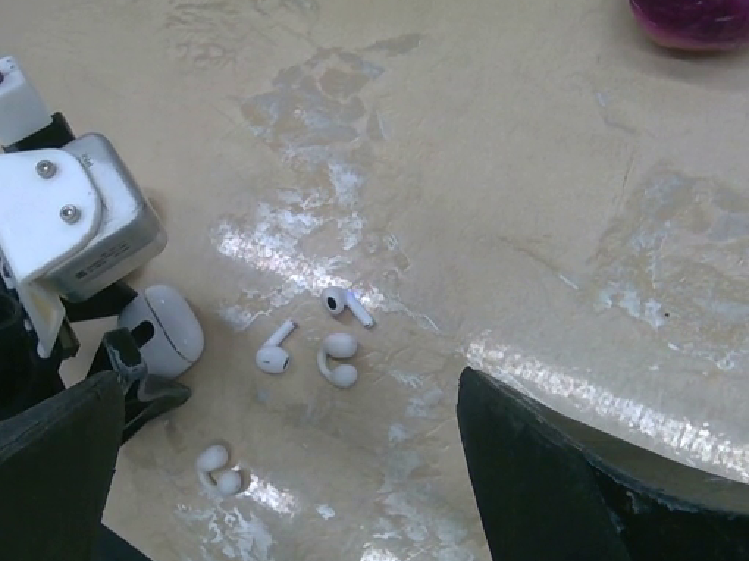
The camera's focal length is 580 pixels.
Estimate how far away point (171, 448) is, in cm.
32.9
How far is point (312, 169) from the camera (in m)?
0.341
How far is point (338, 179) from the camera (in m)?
0.334
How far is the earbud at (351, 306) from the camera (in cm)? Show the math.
Actual span ≈ 2.7 cm
Edge pixels: (322, 296), (369, 313)
Apparent span = √((369 − 322)² + (313 − 296)²) = 50 px
Distance = focal length × actual span / apparent span = 580 × 2.7 / 50 = 31.3 cm
